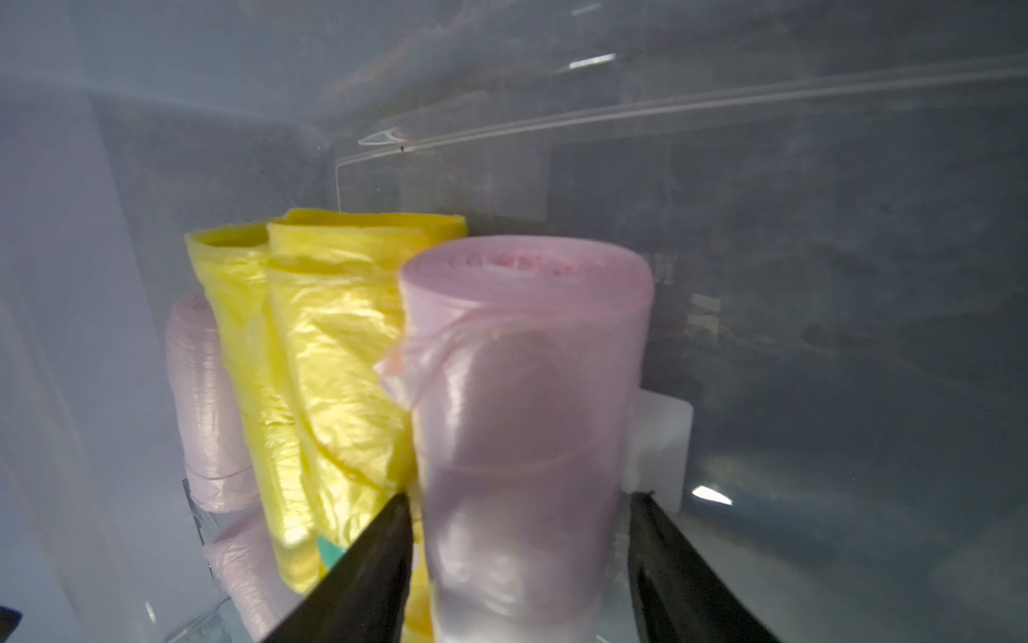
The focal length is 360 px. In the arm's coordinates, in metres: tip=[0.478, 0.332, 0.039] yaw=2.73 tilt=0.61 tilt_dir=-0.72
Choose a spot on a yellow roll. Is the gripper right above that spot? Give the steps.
Yellow roll: at (226, 251)
Where the gripper would land: (555, 472)
Error right in the picture ≈ -0.084 m
Error up in the picture ≈ 0.062 m
Picture right, in the arm's axes = (cos(yaw), sin(yaw)) = (cos(2.73), sin(2.73)) = (-0.916, 0.400)
Picture up, in the arm's axes = (-sin(yaw), cos(yaw)) = (-0.400, -0.916)
Move = error right × picture right + error up × picture up = -0.084 × (-0.916, 0.400) + 0.062 × (-0.400, -0.916) = (0.052, -0.090) m
Goal = tip + move = (0.478, 0.332) + (0.052, -0.090) = (0.530, 0.242) m
Distance to move = √(0.052² + (-0.090)²) = 0.104 m
Lined up (within 0.02 m)? 0.104 ≥ 0.02, so no
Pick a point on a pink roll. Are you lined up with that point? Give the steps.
Pink roll: at (219, 467)
Where the gripper would land: (555, 472)
Error right in the picture ≈ -0.202 m
Error up in the picture ≈ -0.067 m
Picture right, in the arm's axes = (cos(yaw), sin(yaw)) = (cos(2.73), sin(2.73)) = (-0.916, 0.400)
Picture up, in the arm's axes = (-sin(yaw), cos(yaw)) = (-0.400, -0.916)
Move = error right × picture right + error up × picture up = -0.202 × (-0.916, 0.400) + (-0.067) × (-0.400, -0.916) = (0.212, -0.019) m
Goal = tip + move = (0.478, 0.332) + (0.212, -0.019) = (0.690, 0.313) m
Distance to move = √(0.212² + (-0.019)²) = 0.213 m
Lined up (within 0.02 m)? 0.213 ≥ 0.02, so no
